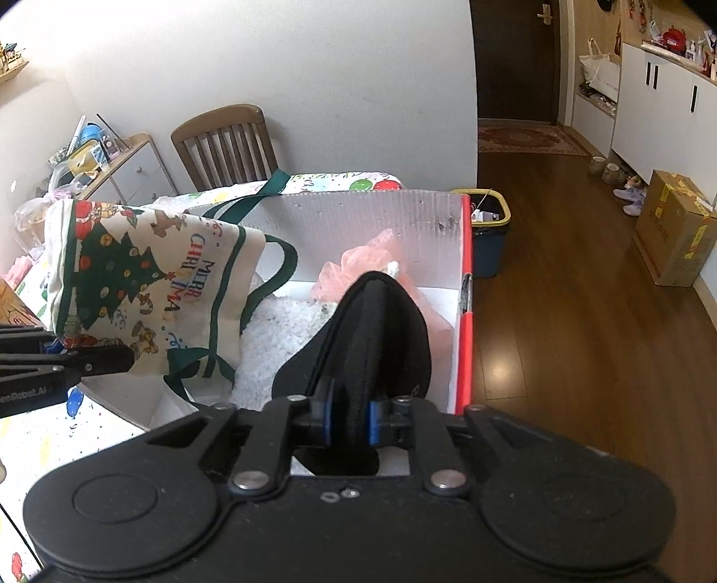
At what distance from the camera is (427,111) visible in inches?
39.62

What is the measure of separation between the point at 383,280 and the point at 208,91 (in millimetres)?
1261

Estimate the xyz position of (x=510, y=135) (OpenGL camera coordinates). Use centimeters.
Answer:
(120.5, 128.8, -209.2)

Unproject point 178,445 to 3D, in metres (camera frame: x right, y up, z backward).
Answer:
(-0.043, -0.035, -0.071)

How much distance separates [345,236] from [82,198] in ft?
3.485

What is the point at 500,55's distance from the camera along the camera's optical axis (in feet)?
6.059

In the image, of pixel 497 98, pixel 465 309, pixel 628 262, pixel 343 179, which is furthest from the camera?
pixel 497 98

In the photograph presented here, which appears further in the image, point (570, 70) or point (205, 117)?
point (570, 70)

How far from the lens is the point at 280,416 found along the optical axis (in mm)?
83

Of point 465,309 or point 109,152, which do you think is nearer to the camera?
point 465,309

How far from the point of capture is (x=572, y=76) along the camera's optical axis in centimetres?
168.8

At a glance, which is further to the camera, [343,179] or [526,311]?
[526,311]

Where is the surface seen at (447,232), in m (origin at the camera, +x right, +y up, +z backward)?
(0.079, 0.060, -0.263)

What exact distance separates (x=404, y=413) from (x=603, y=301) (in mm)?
1433

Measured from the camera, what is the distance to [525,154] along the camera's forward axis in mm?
1907

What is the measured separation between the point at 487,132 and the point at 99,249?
267.3cm

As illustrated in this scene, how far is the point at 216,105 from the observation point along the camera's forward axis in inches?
40.05

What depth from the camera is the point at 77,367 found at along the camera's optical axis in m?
0.137

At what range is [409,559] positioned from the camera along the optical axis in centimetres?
3.7

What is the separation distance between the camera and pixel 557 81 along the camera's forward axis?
6.145 ft

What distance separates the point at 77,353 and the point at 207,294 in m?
0.097

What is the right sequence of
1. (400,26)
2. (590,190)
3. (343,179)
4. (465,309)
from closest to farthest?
1. (465,309)
2. (343,179)
3. (400,26)
4. (590,190)

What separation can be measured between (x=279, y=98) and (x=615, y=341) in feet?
5.021
